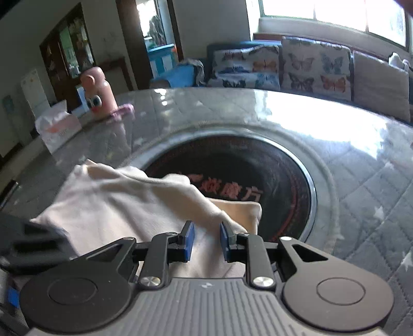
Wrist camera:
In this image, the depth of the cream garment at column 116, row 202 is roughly 20.8 centimeters.
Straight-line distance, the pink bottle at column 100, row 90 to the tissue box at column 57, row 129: 15.8 centimeters.
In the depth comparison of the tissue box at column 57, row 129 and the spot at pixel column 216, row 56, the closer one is the tissue box at column 57, row 129.
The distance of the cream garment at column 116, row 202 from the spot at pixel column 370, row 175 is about 33.8 centimeters.
